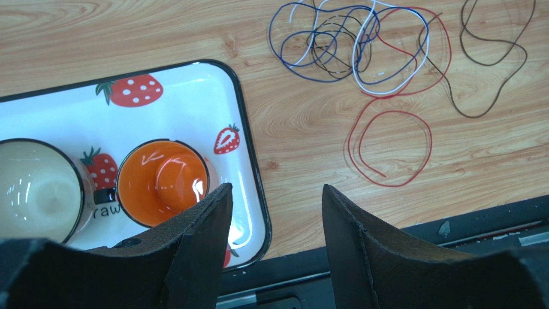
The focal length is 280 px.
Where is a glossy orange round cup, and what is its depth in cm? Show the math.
Location: (161, 183)
Opposite edges: (120, 201), (200, 157)
Span in pixels = sqrt((200 - 120)**2 + (201 - 157)**2) = 91 px
Actual span ~ 10.4 cm
Distance from the camera = focal length * actual span / span in pixels = 280 * 10.4 / 91 = 32.0 cm
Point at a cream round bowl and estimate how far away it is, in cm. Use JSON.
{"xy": [35, 190], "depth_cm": 32.7}
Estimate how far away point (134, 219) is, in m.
0.262
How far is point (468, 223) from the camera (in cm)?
38.7
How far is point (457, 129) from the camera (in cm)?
38.5
